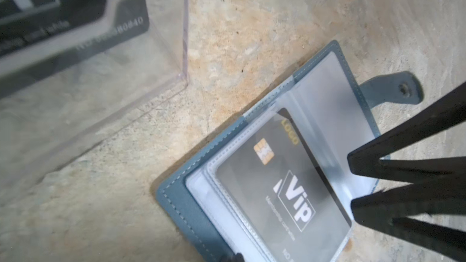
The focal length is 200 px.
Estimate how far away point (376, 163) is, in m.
0.115
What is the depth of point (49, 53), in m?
0.067
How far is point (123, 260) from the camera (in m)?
0.084
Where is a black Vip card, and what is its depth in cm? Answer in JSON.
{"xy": [271, 176], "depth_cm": 10.8}
